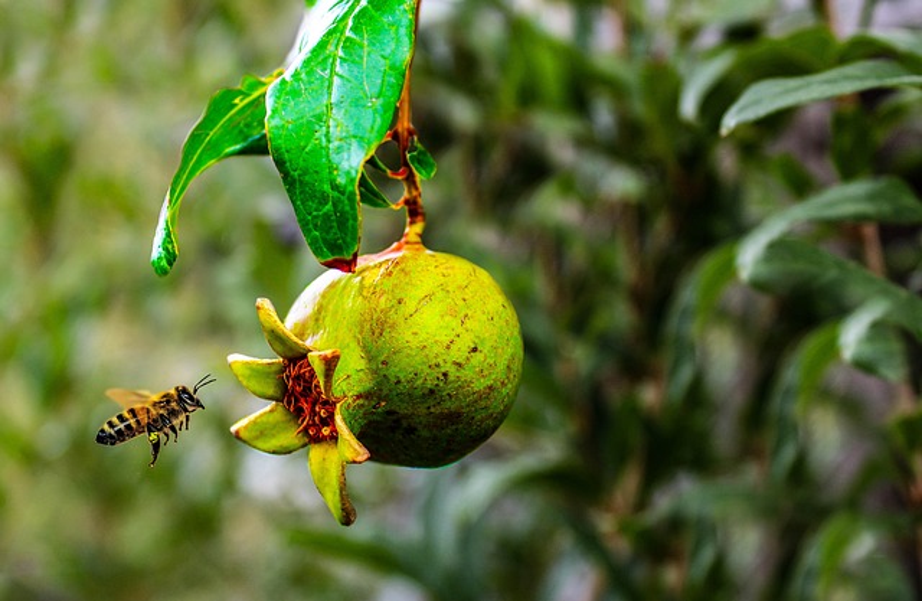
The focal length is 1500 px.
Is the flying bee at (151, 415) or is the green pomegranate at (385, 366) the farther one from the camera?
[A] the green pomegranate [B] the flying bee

B

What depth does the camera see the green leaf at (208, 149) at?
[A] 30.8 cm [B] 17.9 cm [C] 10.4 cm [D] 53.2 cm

B

